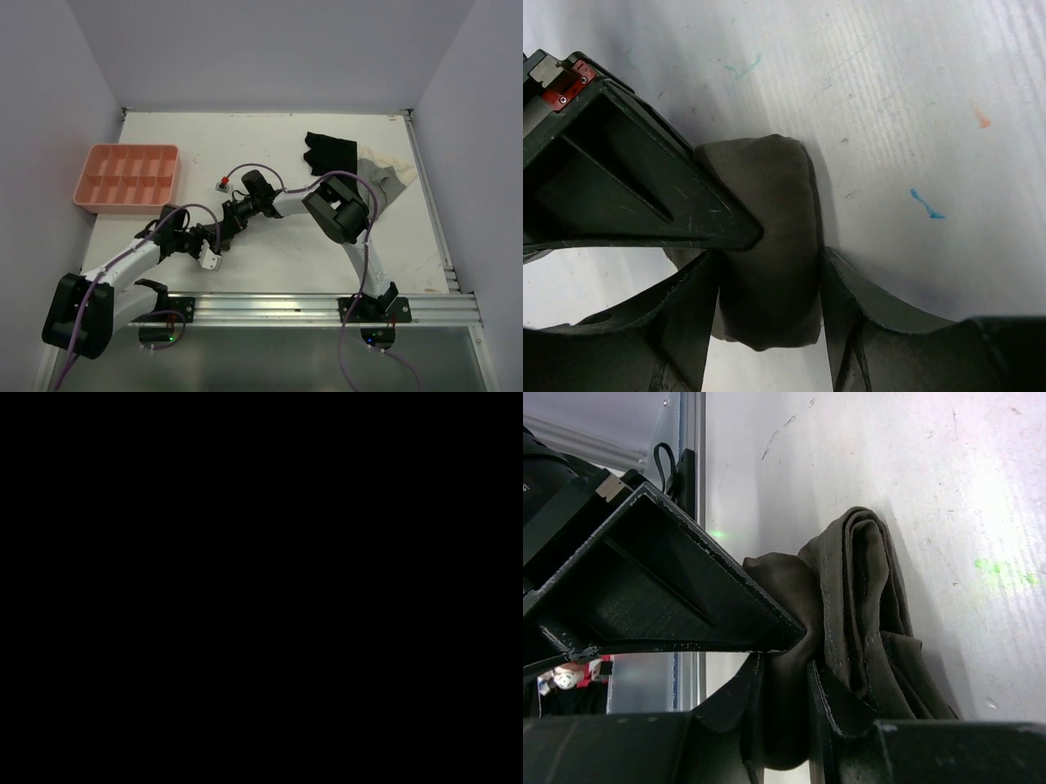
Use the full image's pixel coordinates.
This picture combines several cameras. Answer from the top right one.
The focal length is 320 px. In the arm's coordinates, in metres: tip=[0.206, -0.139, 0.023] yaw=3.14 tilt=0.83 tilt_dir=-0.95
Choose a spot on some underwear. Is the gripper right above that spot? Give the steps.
Underwear: pixel (777, 197)
Spot straight below the gripper: (772, 251)
Error right in the image ~ 0.007 m
Error up in the image ~ 0.027 m
Image right, in the arm's axes = (cos(yaw), sin(yaw)) = (cos(3.14), sin(3.14)) = (-1.000, 0.002)
Image up, in the arm's axes = (-sin(yaw), cos(yaw)) = (-0.002, -1.000)
Move = error right * image right + error up * image up = 0.007 * (-1.000, 0.002) + 0.027 * (-0.002, -1.000) = (-0.007, -0.027) m
New position = tip + move = (0.206, -0.139) + (-0.007, -0.027) = (0.199, -0.166) m
Distance to move = sqrt((-0.007)**2 + (-0.027)**2) = 0.028 m
Lined up (within 0.02 m)? 0.028 >= 0.02, so no
